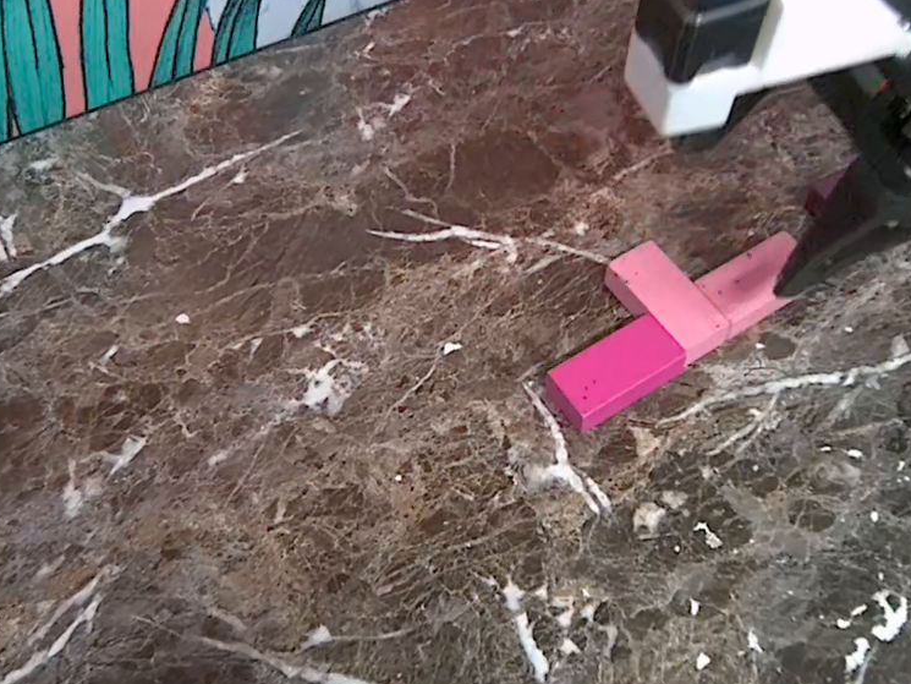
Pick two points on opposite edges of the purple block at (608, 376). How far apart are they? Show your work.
True size ≈ 6.6 cm
Edges: (555, 409), (674, 337)
Size in the image = sqrt((674 - 555)^2 + (409 - 337)^2) = 139 px
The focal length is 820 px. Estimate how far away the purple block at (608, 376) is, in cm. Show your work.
Distance from the camera = focal length * true size / size in the image = 820 * 6.6 / 139 = 38.9 cm
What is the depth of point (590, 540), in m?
0.349
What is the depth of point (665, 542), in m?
0.348
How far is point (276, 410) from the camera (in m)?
0.384
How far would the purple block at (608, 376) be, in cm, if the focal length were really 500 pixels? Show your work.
Distance from the camera = focal length * true size / size in the image = 500 * 6.6 / 139 = 23.7 cm
